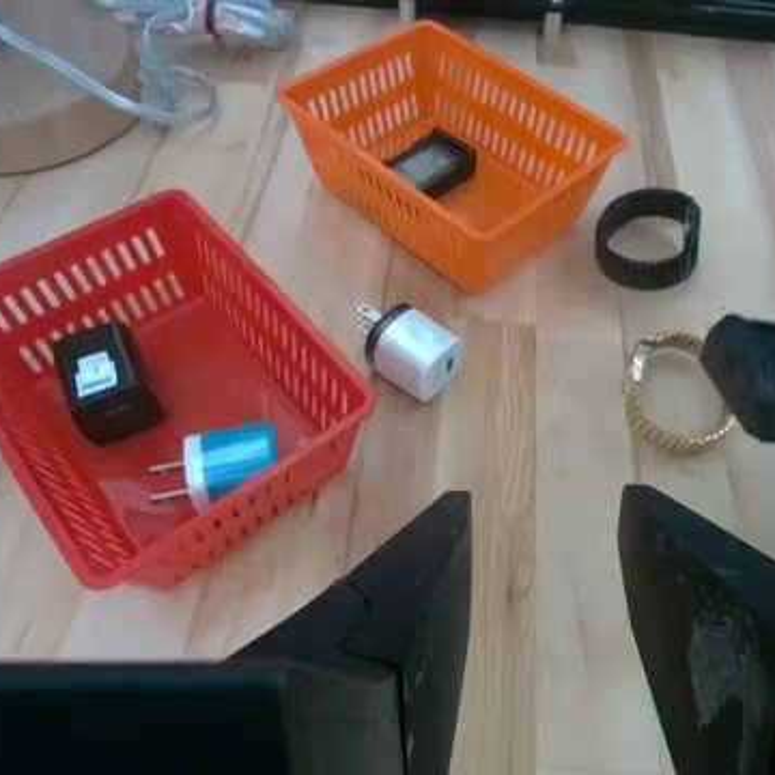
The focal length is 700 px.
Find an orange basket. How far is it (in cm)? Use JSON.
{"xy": [420, 82], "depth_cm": 41.9}
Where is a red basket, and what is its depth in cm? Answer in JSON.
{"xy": [151, 270], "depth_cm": 32.2}
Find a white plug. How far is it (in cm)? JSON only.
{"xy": [410, 345], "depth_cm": 30.7}
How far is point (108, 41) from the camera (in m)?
0.413
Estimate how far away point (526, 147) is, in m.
0.398
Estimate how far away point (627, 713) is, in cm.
25.6
